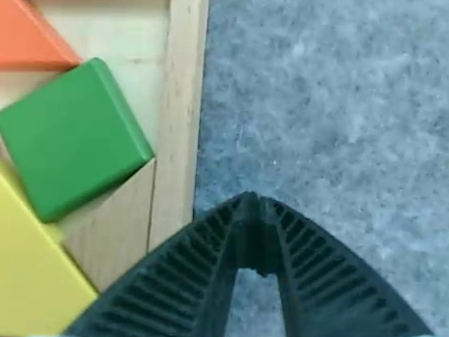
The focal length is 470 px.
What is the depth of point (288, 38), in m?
0.142
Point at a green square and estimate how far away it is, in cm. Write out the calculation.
Pixel: (74, 138)
Endpoints: (17, 170), (130, 108)
Size in pixels = sqrt((130 - 17)^2 + (170 - 108)^2) = 129 px
True size ≈ 3.5 cm
Depth = focal length * true size / size in pixels = 470 * 3.5 / 129 = 12.8 cm
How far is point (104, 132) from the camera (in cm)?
13.2
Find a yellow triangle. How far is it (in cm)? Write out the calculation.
Pixel: (13, 284)
Endpoints: (20, 187), (20, 336)
Size in pixels = 336 - 187 = 149 px
True size ≈ 4.0 cm
Depth = focal length * true size / size in pixels = 470 * 4.0 / 149 = 12.6 cm
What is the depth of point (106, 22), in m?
0.146
